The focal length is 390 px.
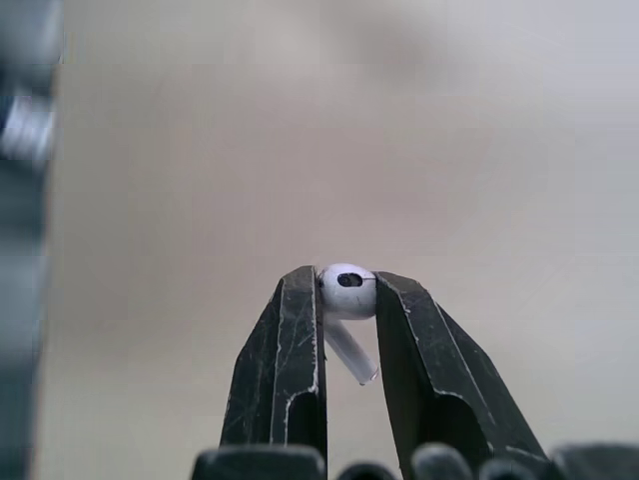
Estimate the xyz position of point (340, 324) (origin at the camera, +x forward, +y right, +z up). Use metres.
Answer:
(0.101, 0.005, -0.022)

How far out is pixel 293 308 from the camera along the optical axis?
0.075 metres

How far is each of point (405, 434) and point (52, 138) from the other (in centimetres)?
16.5

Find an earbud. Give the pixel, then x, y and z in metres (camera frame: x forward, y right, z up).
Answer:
(347, 291), at (0.089, 0.006, -0.011)

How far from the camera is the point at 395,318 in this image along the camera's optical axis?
7.8 cm

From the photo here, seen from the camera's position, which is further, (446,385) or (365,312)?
(365,312)

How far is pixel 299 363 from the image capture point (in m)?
0.062

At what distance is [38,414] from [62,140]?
102 mm

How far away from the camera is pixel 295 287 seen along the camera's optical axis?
83 millimetres

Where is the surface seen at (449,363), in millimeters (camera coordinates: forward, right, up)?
(62, 20, -20)

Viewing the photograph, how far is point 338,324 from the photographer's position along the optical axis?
0.101m

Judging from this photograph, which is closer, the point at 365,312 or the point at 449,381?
the point at 449,381

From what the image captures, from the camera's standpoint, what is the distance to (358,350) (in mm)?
105

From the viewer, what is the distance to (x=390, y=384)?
0.079 meters

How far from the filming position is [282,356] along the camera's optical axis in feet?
0.207

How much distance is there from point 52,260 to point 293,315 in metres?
0.122
